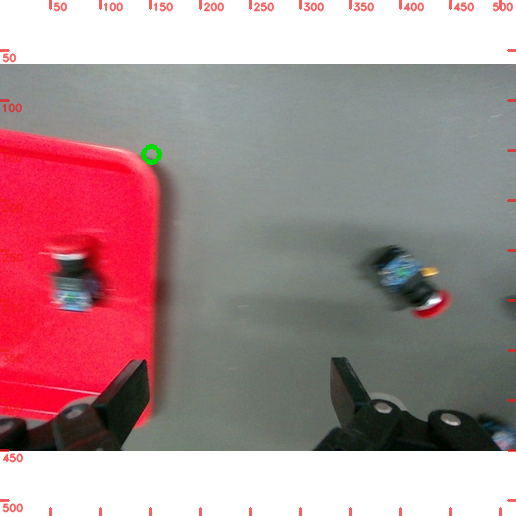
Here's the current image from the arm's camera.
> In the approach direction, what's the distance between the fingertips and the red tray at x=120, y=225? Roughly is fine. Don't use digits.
One hundred sixty-nine millimetres.
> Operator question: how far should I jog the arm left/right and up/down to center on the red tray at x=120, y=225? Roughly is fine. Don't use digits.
One hundred thirty-six millimetres to the left / eighty-five millimetres up.
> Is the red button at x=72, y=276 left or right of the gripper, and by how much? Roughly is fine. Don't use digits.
One hundred eighty-one millimetres to the left.
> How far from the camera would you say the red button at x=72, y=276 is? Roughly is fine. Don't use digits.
Three hundred fifteen millimetres.
